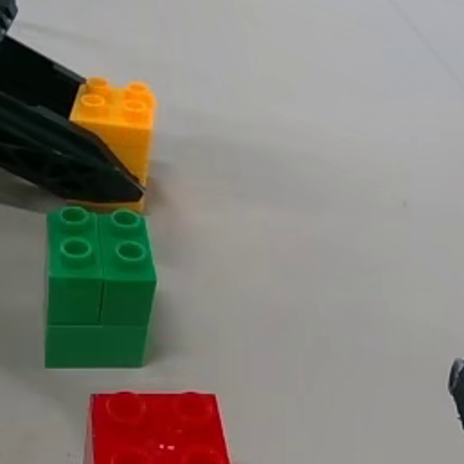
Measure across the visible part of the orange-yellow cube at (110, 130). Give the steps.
Actual size ≈ 2.7 cm
Edge pixels: (80, 127), (151, 135)
Apparent size = √((151 − 80)² + (135 − 127)²) = 71 px
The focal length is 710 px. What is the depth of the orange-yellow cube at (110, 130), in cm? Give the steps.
Distance = focal length × actual size ÷ apparent size = 710 × 2.7 ÷ 71 = 27.0 cm
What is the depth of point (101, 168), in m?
0.265
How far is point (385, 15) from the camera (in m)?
0.485
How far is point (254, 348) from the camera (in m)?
0.239
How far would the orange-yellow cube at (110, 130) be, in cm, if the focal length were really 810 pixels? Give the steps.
Distance = focal length × actual size ÷ apparent size = 810 × 2.7 ÷ 71 = 30.8 cm
